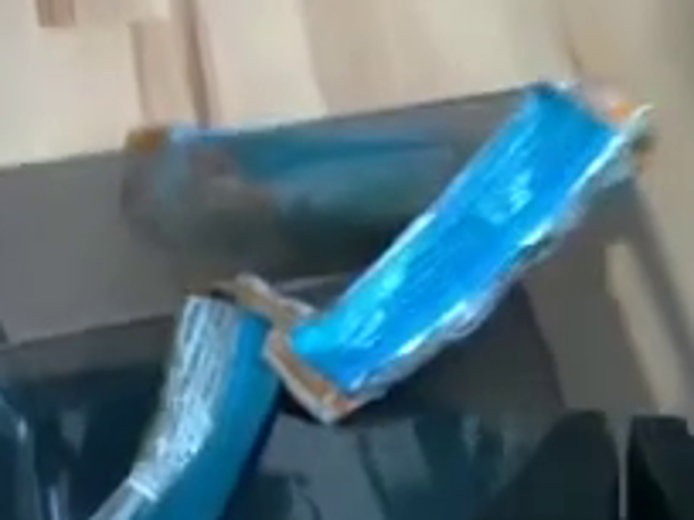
Tell me the distance from the camera to pixel (477, 446). Roughly is fine. Answer: 33cm.
Need depth of pixel (161, 436) from the camera. Roughly is fine. Answer: 30cm.
If you measured from the camera, would pixel (518, 402) or pixel (590, 491) be closer? Answer: Pixel (590, 491).
camera to pixel (314, 181) distance pls
Roughly is fine. Answer: 34cm.
does pixel (341, 185) sit closer to the lens than pixel (505, 175) does
(Y/N) Answer: N.
